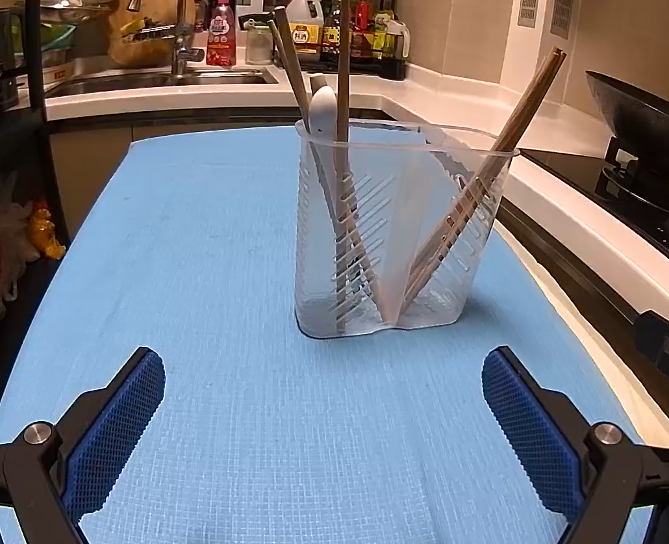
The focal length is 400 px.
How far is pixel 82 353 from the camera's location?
0.824 feet

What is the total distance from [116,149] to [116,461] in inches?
35.36

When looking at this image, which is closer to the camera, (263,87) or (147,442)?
(147,442)

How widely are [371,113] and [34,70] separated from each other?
0.796 meters

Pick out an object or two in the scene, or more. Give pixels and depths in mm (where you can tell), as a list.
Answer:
- blue mat (219, 332): 294 mm
- clear slotted plastic utensil holder (391, 243)
- white spoon (324, 106): 204 mm

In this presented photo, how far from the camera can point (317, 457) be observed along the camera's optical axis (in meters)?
0.219

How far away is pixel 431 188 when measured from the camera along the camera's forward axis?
9.81 inches

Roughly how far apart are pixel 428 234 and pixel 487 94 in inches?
39.52

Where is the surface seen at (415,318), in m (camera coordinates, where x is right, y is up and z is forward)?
(0.065, -0.038, 0.316)

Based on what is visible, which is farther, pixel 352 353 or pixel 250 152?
pixel 250 152

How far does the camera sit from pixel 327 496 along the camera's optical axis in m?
0.198

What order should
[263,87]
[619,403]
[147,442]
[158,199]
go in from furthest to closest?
[263,87], [158,199], [619,403], [147,442]

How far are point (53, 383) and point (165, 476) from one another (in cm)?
11.2

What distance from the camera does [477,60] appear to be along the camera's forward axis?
994 millimetres

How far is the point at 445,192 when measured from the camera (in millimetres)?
254

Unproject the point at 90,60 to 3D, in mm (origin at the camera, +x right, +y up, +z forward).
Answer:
(-846, 710, 1047)

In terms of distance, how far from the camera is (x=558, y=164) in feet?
1.869

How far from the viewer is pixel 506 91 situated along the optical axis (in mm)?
1027
